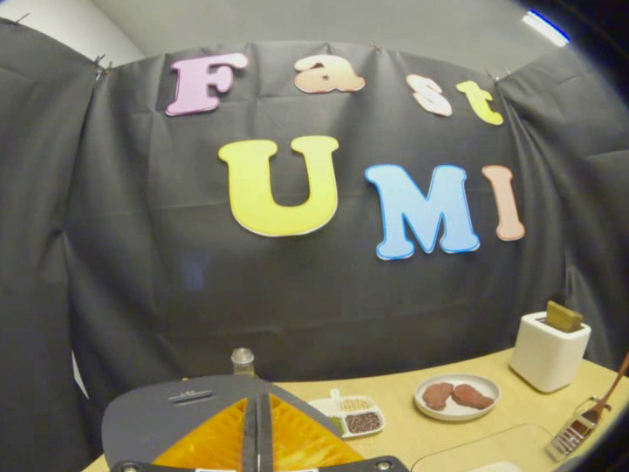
Need depth of the spot at [96, 190] from the camera.
=> approx. 0.653m
Could you work out the distance between the spot at [263, 341] and the spot at [336, 260]?
=> approx. 0.305m
Which one is deeper in the image, the spot at [263, 341] or the spot at [394, 176]?
=> the spot at [394, 176]
If I'm looking through this camera, how far away is the spot at [297, 293]?
=> approx. 0.692m
Roughly how far is the spot at [96, 190] from the spot at [297, 293] in the actual scene?
=> approx. 0.703m
Can you tell how far the spot at [283, 265] is from the camera?
=> approx. 0.698m
For this image, determine the depth of the spot at [288, 365].
=> approx. 0.665m
